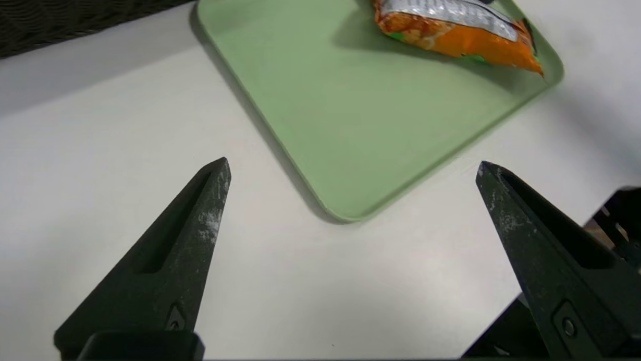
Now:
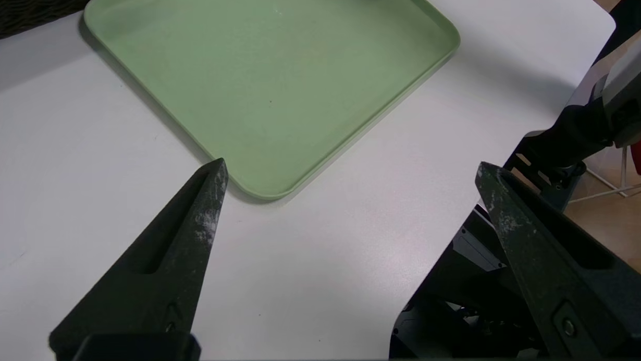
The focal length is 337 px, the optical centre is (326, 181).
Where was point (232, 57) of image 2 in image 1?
[329, 66]
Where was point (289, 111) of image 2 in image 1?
[377, 131]
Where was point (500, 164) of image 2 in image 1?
[585, 219]
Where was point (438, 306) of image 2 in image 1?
[485, 348]
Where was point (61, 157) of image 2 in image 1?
[161, 148]
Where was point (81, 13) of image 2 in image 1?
[194, 3]
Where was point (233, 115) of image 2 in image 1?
[322, 127]
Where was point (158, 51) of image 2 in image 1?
[259, 51]
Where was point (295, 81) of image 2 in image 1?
[386, 100]
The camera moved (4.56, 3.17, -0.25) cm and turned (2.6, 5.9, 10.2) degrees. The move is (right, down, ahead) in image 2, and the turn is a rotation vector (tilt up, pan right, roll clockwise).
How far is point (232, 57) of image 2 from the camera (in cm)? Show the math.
Match in image 1: (329, 66)
Lens distortion: small
Without the rotation = (329, 66) rotated by (-2.6, -5.9, -10.2) degrees = (276, 86)
Disparity in x = 276 − 232 = 44 px
Pixels from centre = 276 − 326 = -50 px
Depth = (focal length × move right − pixels from centre × move ahead) / disparity = (337 × 4.56 − (-50) × (-0.25)) / 44 = (1536.72 − 12.5) / 44 = 1524.22 / 44 = 34.6 cm
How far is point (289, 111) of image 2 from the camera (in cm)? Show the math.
Match in image 1: (377, 131)
Lens distortion: small
Without the rotation = (377, 131) rotated by (-2.6, -5.9, -10.2) degrees = (334, 142)
Disparity in x = 334 − 289 = 45 px
Pixels from centre = 334 − 326 = 8 px
Depth = (focal length × move right − pixels from centre × move ahead) / disparity = (337 × 4.56 − 8 × (-0.25)) / 45 = (1536.72 − (-2)) / 45 = 1538.72 / 45 = 34.2 cm
